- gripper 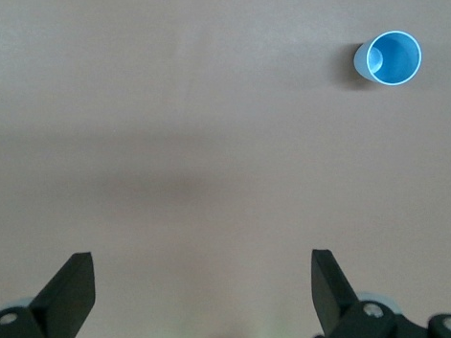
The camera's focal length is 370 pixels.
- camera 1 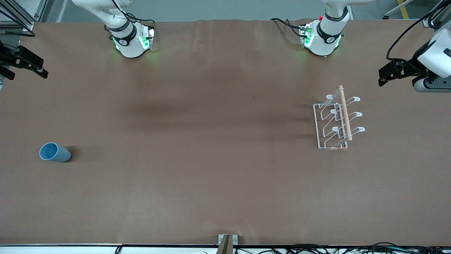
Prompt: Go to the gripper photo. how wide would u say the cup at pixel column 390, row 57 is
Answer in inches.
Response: 4.0

